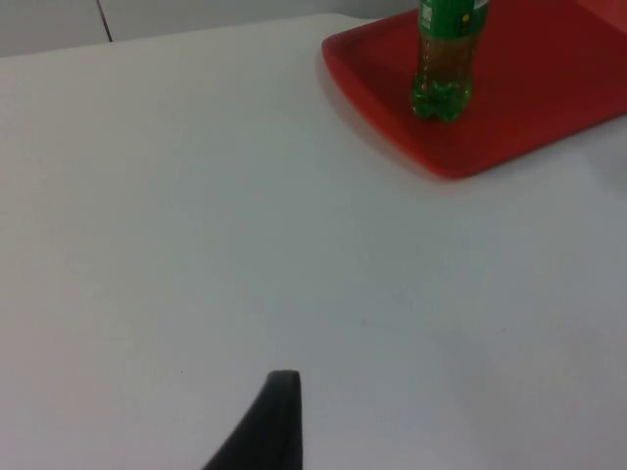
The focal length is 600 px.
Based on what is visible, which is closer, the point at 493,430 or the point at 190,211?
the point at 493,430

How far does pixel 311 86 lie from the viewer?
660mm

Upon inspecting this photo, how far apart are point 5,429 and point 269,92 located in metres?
0.412

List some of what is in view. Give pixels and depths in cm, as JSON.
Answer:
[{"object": "tray", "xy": [549, 109], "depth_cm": 61.7}]

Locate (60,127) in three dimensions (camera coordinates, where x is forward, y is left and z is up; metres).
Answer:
(0.626, 0.266, 0.122)

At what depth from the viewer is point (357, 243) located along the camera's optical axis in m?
0.517

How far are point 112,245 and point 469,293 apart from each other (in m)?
0.304

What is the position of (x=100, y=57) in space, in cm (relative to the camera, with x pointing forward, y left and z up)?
(70.6, 25.3, 22.0)

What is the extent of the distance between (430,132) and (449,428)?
303 mm

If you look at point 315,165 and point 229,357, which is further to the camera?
point 315,165

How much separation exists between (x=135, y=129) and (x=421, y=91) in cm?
29.3

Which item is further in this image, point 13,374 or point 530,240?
point 530,240

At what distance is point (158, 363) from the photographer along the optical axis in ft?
1.469

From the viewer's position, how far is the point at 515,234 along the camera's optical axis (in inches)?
20.38

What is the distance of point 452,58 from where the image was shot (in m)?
0.554

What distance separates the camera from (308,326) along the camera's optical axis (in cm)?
46.4

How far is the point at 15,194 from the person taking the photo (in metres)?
0.565

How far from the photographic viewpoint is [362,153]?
589 millimetres
